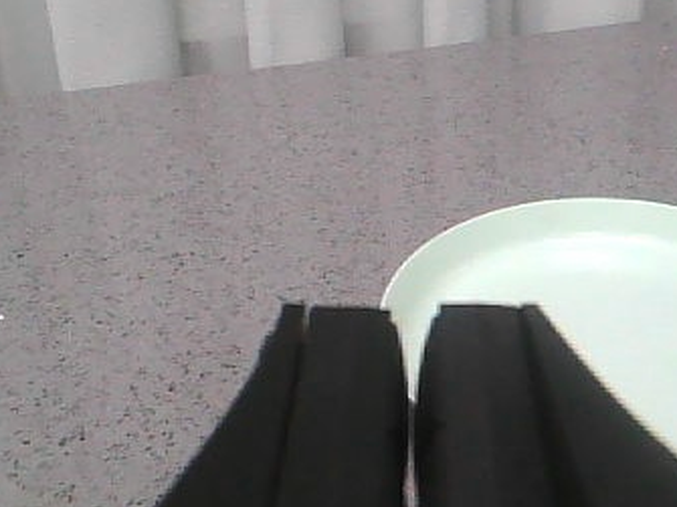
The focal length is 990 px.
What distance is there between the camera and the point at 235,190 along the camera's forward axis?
21.84 inches

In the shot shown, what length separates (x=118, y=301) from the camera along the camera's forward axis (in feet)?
1.54

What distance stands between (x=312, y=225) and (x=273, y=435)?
0.43 metres

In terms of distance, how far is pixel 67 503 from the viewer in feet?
1.20

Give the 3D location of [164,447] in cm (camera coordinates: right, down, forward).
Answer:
(-6.3, 7.1, 38.4)

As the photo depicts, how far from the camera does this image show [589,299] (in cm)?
42.9

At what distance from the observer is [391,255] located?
480 millimetres

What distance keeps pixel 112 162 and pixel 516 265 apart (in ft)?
0.88

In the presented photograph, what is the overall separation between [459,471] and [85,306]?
1.320 feet

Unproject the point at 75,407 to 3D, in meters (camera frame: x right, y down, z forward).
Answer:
(-0.102, 0.059, 0.410)

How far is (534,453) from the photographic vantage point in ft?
0.30

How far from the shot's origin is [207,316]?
17.84 inches

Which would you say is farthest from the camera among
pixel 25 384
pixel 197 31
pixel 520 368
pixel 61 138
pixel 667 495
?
pixel 197 31

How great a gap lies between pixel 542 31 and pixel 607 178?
0.27 m

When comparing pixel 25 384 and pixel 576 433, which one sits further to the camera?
pixel 25 384

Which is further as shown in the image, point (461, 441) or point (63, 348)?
point (63, 348)

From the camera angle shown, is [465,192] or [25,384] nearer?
[25,384]

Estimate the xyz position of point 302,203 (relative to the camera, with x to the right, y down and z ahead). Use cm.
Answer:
(-1.9, -2.7, 53.4)

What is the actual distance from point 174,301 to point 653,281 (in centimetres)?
21.6

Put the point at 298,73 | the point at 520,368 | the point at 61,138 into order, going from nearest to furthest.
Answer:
the point at 520,368
the point at 61,138
the point at 298,73

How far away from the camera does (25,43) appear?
72.6 centimetres

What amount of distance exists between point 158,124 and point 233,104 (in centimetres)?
5.2

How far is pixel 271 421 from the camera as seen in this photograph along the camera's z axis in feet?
0.30
